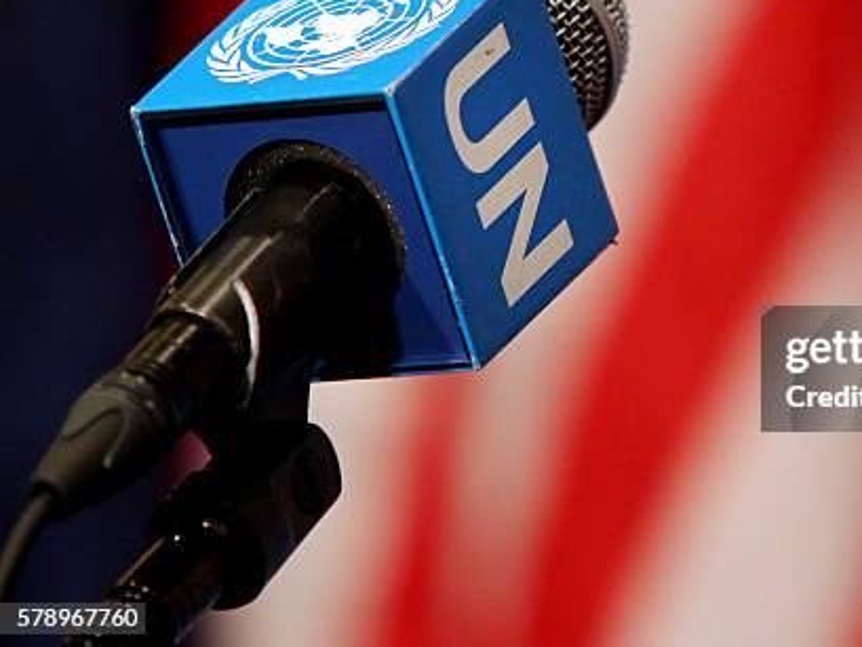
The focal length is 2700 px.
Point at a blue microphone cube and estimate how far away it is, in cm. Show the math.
Position in the image: (409, 131)
Opposite edges: (207, 38), (612, 241)
Span in the image = √((612 - 207)² + (241 - 38)²) = 453 px
True span ≈ 9.0 cm
Distance = focal length × true span / span in the image = 2700 × 9.0 / 453 = 53.6 cm
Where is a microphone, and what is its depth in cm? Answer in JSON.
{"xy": [361, 186], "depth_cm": 51.2}
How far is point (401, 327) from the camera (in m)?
0.530
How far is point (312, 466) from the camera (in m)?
0.493
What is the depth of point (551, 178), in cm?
56.8
